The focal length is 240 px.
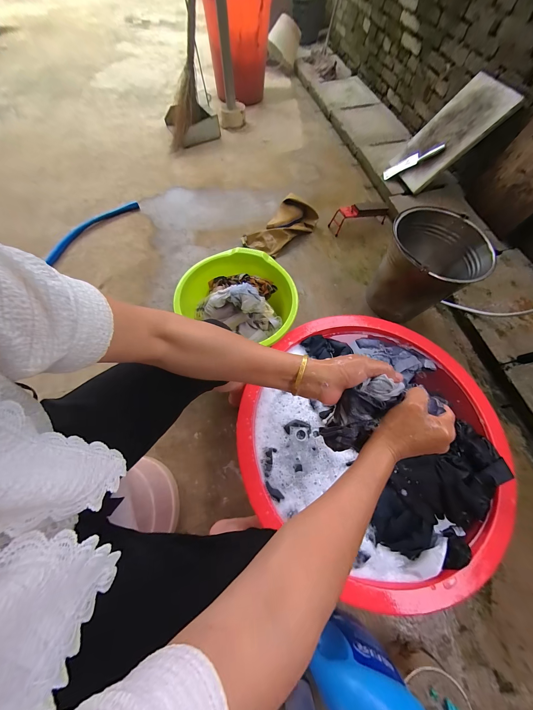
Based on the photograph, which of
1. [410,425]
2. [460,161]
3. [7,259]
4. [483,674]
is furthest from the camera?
[460,161]

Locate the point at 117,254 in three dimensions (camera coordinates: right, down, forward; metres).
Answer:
(-0.709, -0.479, 1.132)

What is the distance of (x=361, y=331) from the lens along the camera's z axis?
771mm

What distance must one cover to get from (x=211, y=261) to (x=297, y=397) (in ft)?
1.880

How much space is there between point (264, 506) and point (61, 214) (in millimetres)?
1668

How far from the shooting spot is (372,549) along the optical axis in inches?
21.41

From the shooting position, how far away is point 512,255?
1.107 m

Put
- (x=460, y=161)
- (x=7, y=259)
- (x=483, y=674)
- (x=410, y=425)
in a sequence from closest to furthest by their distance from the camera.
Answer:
(x=7, y=259), (x=410, y=425), (x=483, y=674), (x=460, y=161)

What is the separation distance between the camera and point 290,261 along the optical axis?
43.96 inches

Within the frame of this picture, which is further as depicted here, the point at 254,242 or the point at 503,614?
the point at 254,242

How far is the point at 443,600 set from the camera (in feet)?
1.612

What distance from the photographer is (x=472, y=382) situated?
723mm

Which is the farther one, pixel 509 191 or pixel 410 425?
pixel 509 191

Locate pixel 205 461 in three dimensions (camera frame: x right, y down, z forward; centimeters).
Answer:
(-19.3, 33.8, 75.3)

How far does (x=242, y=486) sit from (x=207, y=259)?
0.769 m

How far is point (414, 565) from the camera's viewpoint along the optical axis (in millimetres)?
536

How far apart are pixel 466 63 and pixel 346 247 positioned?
3.651 ft

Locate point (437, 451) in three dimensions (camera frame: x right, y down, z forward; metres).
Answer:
(0.215, 0.122, 0.298)

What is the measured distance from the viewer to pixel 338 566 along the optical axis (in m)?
0.219

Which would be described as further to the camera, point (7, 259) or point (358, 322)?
point (358, 322)

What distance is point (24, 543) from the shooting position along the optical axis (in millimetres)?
157

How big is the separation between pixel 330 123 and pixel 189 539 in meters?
2.499

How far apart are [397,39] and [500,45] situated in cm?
91.5
